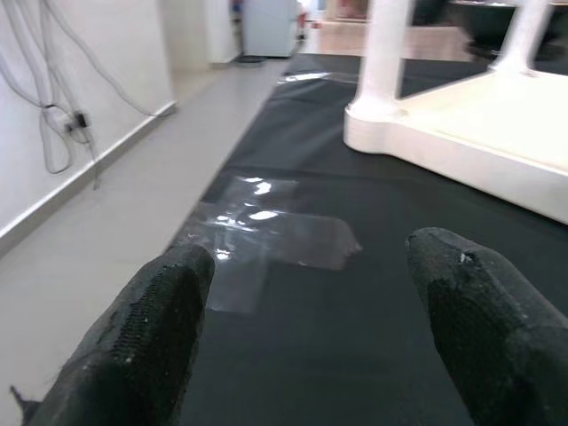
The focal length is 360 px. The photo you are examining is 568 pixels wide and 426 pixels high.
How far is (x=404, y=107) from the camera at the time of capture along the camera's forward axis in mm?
427

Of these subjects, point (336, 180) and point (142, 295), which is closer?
point (142, 295)

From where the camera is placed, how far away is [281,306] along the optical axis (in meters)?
0.204

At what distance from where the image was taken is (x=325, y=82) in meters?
0.593

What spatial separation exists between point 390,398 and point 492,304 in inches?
4.55

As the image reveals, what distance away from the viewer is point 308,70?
2.172 ft

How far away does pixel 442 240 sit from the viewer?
0.086 m

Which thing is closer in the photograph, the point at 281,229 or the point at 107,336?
the point at 107,336

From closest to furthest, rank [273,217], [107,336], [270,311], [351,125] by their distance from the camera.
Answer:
[107,336], [270,311], [273,217], [351,125]

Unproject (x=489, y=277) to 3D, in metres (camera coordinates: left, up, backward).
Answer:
(-0.038, -0.013, -0.069)

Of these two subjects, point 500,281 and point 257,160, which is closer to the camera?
point 500,281

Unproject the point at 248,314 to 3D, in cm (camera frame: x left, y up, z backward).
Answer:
(2.3, -5.6, -19.6)

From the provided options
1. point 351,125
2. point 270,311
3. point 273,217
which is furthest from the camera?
point 351,125

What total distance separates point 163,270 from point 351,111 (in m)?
0.345

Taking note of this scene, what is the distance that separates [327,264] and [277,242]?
0.037m

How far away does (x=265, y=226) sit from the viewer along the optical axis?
26.2 centimetres

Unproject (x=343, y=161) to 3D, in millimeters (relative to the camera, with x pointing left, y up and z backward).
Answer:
(-53, 50, -360)

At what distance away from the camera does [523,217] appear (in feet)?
0.953

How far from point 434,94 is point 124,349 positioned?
1.649 ft

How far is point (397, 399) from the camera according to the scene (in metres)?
0.160

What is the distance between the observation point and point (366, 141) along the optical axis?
1.222ft

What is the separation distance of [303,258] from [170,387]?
6.74 inches

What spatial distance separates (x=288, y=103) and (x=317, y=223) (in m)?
0.281
